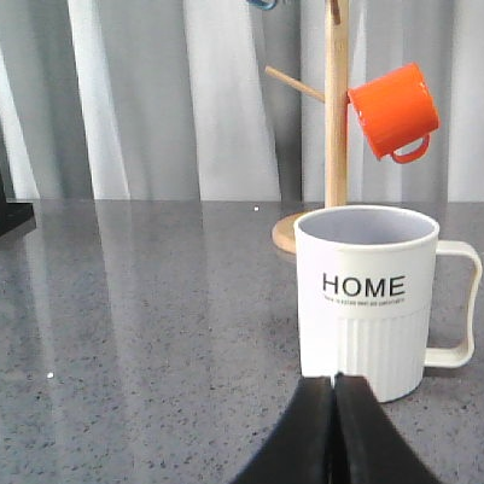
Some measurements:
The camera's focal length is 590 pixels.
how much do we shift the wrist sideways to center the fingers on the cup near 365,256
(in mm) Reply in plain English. The lateral move that lines the hand up with the cup near 365,256 is 13 mm right.
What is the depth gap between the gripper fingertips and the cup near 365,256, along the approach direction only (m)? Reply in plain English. Along the tool axis, the cup near 365,256 sits beyond the tool tip by 0.188 m.
